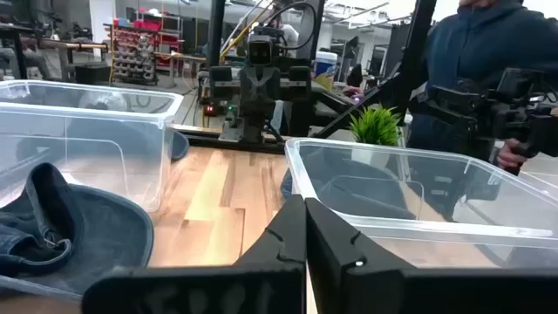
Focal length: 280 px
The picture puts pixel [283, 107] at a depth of 1.076 metres.
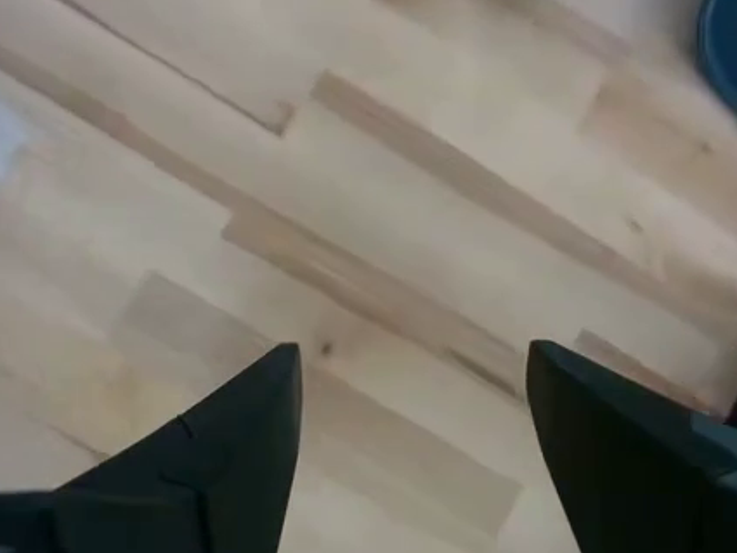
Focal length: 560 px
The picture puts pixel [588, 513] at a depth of 0.084 metres.
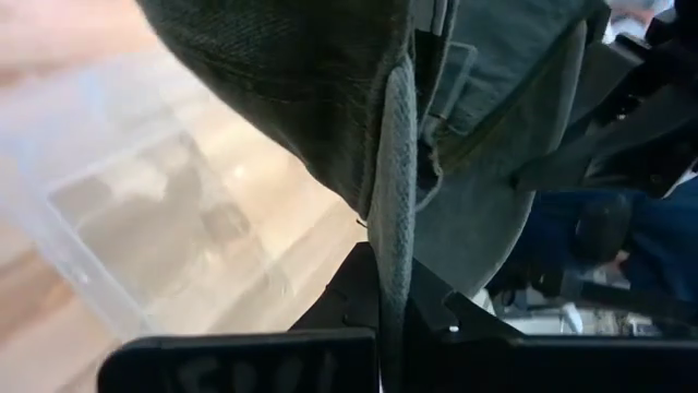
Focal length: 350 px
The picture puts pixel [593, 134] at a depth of 0.174 metres.
